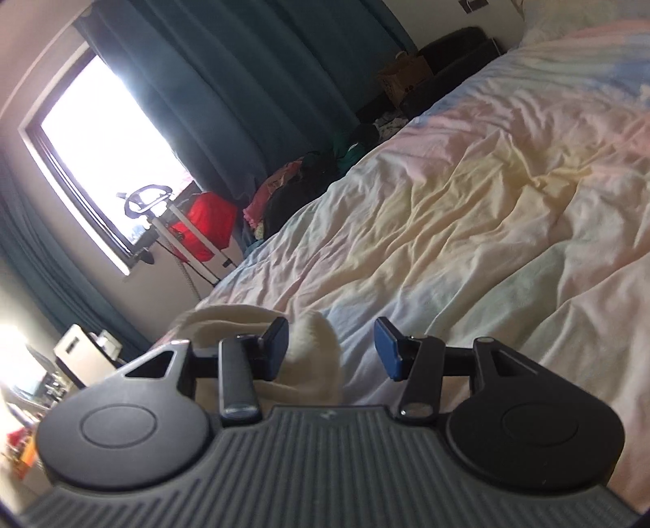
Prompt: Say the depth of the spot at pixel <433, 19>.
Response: The spot at pixel <433, 19> sits about 130 centimeters away.

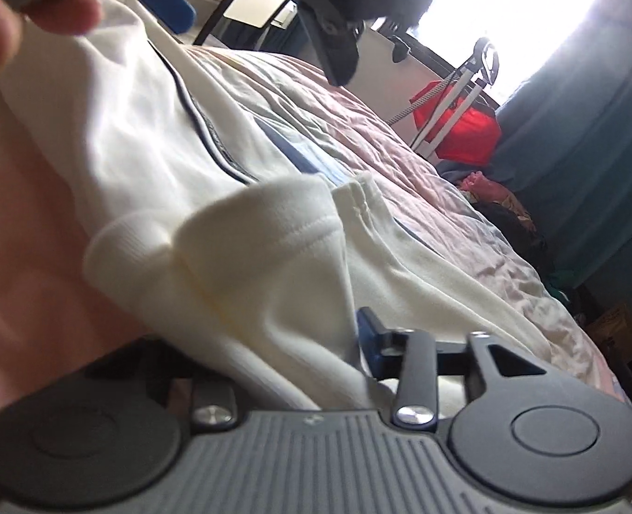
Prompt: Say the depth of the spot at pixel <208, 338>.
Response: The spot at pixel <208, 338> sits about 8 centimeters away.

